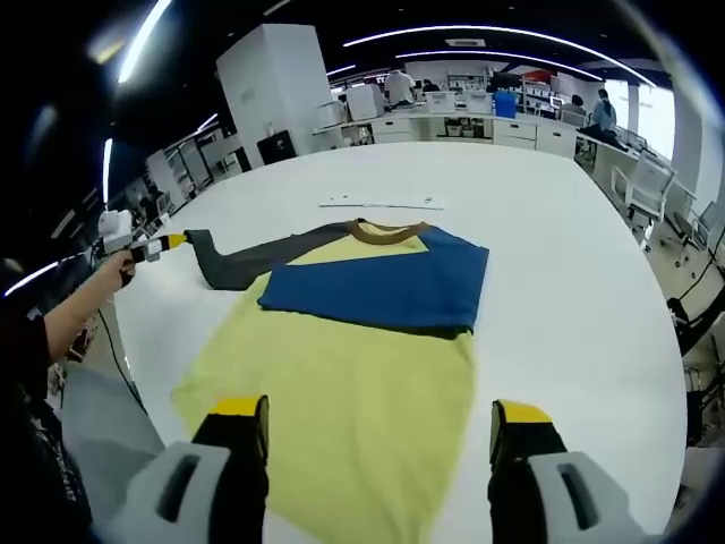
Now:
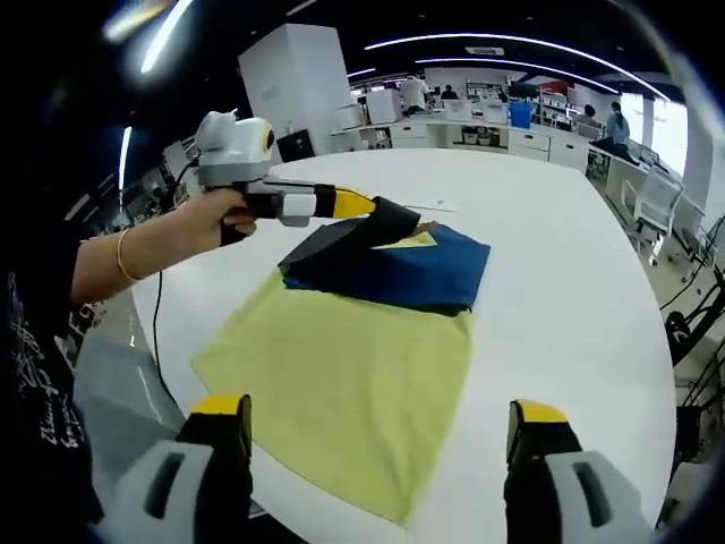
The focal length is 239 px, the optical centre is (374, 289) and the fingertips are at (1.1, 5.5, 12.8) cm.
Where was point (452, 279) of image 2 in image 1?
[448, 293]
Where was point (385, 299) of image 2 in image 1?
[375, 321]
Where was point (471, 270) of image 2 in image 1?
[469, 280]
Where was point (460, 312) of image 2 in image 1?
[460, 334]
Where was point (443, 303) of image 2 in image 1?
[440, 324]
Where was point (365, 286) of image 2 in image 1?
[351, 305]
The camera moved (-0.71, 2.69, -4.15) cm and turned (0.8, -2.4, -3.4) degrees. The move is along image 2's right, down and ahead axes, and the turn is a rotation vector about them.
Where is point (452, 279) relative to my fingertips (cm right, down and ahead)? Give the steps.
Match in image 1: (448, 293)
Lens distortion: small
With the camera's turn undone = (448, 293) rotated by (-0.8, 2.4, 3.4) degrees = (459, 301)
Disparity in y = 301 - 279 = 22 px
Pixels from centre = 301 - 289 = 12 px
Depth = (focal length * move down - pixels from centre * move ahead) / disparity = (239 * 2.69 - 12 * (-4.15)) / 22 = (642.91 - (-49.8)) / 22 = 692.71 / 22 = 31.5 cm
Right of the camera ~ 10.7 cm
Down from the camera ~ -1.4 cm
Offset = (right, down, depth) - fingertips = (10.7, -1.4, 31.5) - (1.1, 5.5, 12.8) = (9.6, -6.9, 18.7) cm
Between the fingers? no
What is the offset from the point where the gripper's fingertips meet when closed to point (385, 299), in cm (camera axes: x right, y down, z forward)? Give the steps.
Match in image 1: (375, 321)
Lens distortion: small
With the camera's turn undone = (375, 321) rotated by (-0.8, 2.4, 3.4) degrees = (383, 325)
Disparity in y = 325 - 299 = 26 px
Pixels from centre = 325 - 289 = 36 px
Depth = (focal length * move down - pixels from centre * move ahead) / disparity = (239 * 2.69 - 36 * (-4.15)) / 26 = (642.91 - (-149.4)) / 26 = 792.31 / 26 = 30.5 cm
Right of the camera = (x - centre x) * depth / focal length = (385 - 374) * 30.5 / 239 = 1.4 cm
Down from the camera = (y - centre y) * depth / focal length = (299 - 289) * 30.5 / 239 = 1.3 cm
Offset = (right, down, depth) - fingertips = (1.4, 1.3, 30.5) - (1.1, 5.5, 12.8) = (0.3, -4.2, 17.7) cm
Between the fingers? no
